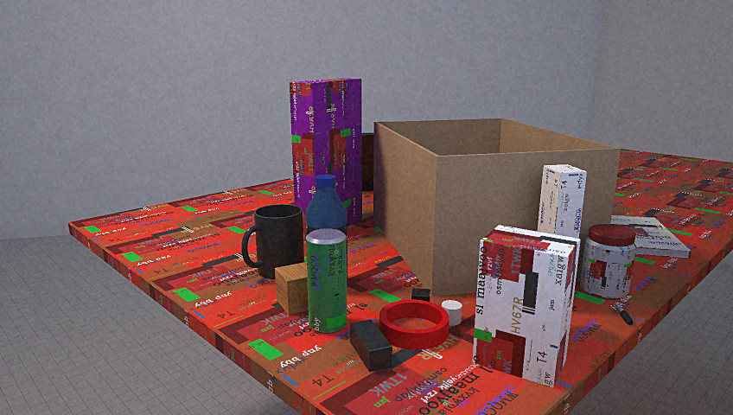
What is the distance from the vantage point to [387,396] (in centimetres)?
57.8

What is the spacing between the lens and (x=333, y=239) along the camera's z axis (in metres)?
0.671

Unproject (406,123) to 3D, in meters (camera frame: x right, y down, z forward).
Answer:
(0.087, -0.183, 1.136)

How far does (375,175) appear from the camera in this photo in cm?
114.0

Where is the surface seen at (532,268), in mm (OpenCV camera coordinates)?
(181, 66, 570)

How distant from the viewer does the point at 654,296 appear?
81.4 centimetres

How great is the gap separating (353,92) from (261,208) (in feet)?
1.104

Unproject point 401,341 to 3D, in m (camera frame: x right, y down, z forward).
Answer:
(0.045, 0.172, 0.669)

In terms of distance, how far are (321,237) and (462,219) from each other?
0.231m

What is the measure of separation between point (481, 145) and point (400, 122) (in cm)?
19.9

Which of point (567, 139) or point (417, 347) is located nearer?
point (417, 347)

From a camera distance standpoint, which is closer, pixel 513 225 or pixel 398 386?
pixel 398 386

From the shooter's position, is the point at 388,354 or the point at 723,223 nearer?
the point at 388,354

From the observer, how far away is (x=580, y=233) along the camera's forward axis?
839mm

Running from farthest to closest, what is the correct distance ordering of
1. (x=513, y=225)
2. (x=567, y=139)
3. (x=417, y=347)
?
1. (x=567, y=139)
2. (x=513, y=225)
3. (x=417, y=347)

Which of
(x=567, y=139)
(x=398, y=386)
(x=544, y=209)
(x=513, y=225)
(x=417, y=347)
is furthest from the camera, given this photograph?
(x=567, y=139)

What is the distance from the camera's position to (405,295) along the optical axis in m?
0.818

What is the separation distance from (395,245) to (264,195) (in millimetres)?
506

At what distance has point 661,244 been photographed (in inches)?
39.05

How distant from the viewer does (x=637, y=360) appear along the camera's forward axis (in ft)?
7.012

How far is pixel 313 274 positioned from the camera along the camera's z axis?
68.4 centimetres

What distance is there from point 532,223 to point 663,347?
5.998 feet

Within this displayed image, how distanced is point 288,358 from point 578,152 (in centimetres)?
52.1
